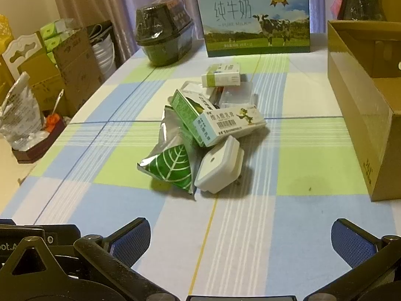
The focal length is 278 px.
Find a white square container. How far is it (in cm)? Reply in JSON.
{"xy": [219, 167], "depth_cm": 32.3}
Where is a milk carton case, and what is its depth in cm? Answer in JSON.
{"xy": [252, 16], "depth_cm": 62.0}
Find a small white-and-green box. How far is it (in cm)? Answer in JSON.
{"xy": [233, 122], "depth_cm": 38.1}
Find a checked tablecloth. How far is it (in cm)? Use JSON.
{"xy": [297, 212], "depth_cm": 32.0}
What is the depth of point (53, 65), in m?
1.020
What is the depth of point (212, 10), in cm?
61.9
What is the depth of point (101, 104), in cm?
60.6
